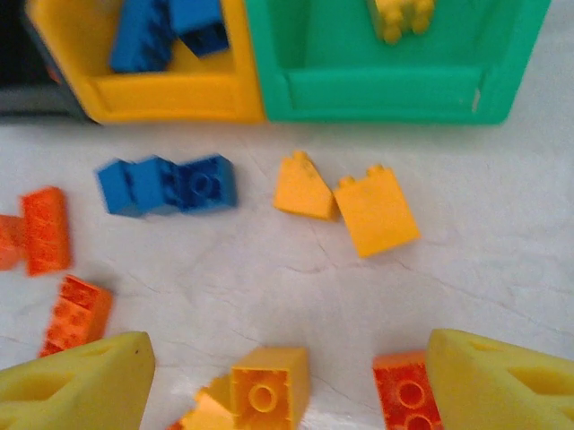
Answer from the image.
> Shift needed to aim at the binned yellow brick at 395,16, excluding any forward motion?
Translate 5.7 cm right and 8.6 cm up.
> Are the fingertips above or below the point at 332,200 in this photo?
The fingertips appear below the point at 332,200 in the photo.
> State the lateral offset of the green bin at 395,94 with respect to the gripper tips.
That's 5.3 cm right.
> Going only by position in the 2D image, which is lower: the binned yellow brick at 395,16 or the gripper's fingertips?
The gripper's fingertips are lower in the 2D image.
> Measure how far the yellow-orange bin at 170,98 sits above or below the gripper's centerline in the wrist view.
The yellow-orange bin at 170,98 is 4.3 cm up.
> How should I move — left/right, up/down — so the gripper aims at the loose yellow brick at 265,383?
Shift 1.0 cm left and 8.1 cm down.
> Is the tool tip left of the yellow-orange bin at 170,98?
Nope
